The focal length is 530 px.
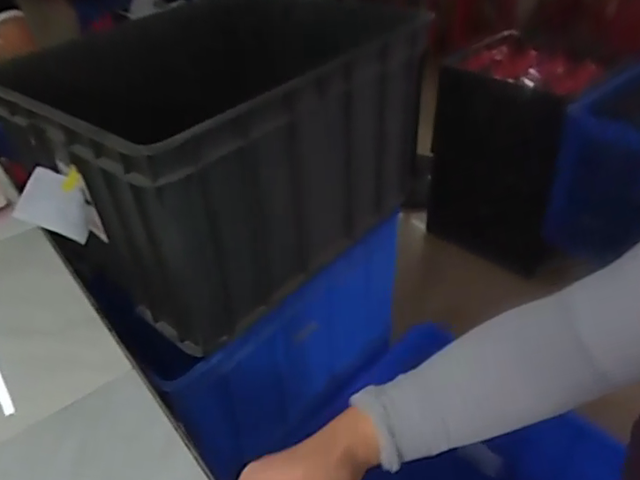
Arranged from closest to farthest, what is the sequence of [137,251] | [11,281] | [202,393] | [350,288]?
1. [137,251]
2. [11,281]
3. [202,393]
4. [350,288]

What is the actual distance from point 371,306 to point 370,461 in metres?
0.71

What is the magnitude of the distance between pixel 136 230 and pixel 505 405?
1.490ft

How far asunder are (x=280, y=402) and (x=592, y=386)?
2.418 feet

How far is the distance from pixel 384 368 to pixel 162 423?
26.44 inches

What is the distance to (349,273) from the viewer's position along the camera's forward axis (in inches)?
40.22

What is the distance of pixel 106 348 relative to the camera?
678mm

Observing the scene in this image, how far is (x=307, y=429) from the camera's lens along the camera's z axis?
1105 millimetres

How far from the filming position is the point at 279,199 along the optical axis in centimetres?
105.6

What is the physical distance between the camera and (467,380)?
38.1 centimetres

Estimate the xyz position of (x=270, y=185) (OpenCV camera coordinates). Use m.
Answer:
(-0.093, -0.102, 0.995)

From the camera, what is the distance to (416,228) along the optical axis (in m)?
2.06

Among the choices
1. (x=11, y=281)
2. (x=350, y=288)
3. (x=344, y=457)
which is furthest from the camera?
(x=350, y=288)

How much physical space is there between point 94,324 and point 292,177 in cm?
45.4

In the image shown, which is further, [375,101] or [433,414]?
[375,101]

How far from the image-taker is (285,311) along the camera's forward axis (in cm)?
91.3

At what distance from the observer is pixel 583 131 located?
1371 mm

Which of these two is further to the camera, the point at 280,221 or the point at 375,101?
the point at 280,221

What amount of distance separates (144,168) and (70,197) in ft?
0.65

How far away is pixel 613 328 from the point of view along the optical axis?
362mm

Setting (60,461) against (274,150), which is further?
(274,150)

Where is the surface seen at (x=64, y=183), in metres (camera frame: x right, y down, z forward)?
(-0.346, -0.077, 0.704)

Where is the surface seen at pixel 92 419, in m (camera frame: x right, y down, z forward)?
(-0.251, 0.198, 0.582)
